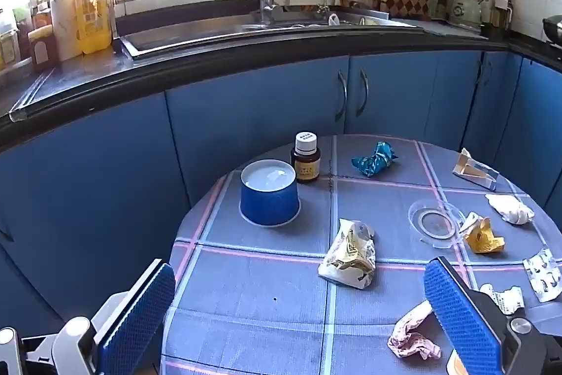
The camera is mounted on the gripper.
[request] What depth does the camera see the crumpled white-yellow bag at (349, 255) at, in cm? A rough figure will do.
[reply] 32 cm
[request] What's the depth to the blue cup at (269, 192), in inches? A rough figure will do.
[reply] 14 in
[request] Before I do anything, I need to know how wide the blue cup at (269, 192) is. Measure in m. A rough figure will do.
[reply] 0.07 m
